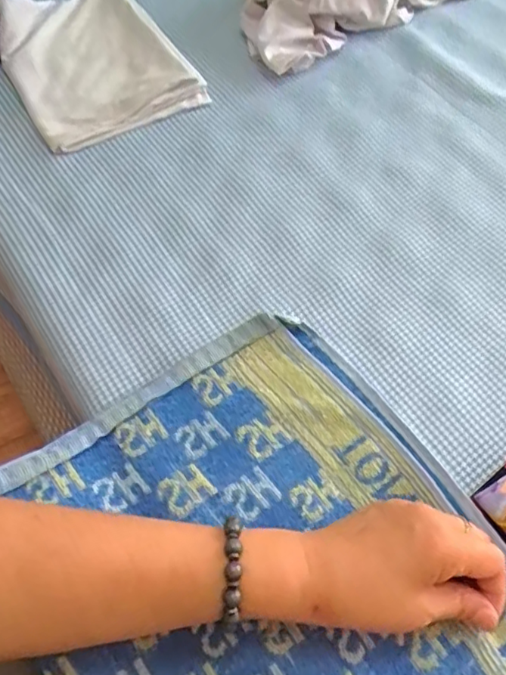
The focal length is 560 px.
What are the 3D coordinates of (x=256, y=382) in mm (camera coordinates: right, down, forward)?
(3, 34, 417)

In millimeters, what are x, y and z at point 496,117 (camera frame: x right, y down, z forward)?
(242, -217, 559)

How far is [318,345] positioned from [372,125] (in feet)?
0.825

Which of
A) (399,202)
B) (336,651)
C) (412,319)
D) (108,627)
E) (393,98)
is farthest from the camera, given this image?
(393,98)

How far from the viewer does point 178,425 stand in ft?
1.331

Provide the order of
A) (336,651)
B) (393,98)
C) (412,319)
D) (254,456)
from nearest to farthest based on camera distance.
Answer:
(336,651) → (254,456) → (412,319) → (393,98)

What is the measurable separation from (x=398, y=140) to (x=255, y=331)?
0.252 meters

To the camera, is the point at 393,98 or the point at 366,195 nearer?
the point at 366,195

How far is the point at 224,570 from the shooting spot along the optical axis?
29.2 cm

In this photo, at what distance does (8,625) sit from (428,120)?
54.0 centimetres

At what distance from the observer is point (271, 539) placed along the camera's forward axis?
1.015ft

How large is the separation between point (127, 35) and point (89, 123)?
0.359ft

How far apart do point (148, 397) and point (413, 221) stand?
0.896 ft

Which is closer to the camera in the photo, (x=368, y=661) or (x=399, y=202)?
(x=368, y=661)

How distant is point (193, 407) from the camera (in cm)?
41.1

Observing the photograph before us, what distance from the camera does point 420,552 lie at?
29.2 centimetres

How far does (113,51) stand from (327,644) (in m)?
0.546

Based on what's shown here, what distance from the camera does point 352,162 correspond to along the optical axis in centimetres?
52.8

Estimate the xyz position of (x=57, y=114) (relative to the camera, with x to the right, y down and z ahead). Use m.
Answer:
(-0.185, -0.212, 0.559)

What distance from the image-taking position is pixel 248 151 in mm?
536

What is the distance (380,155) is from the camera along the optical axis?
53.3cm

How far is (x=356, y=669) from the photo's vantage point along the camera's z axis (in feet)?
1.045

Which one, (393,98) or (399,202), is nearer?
(399,202)
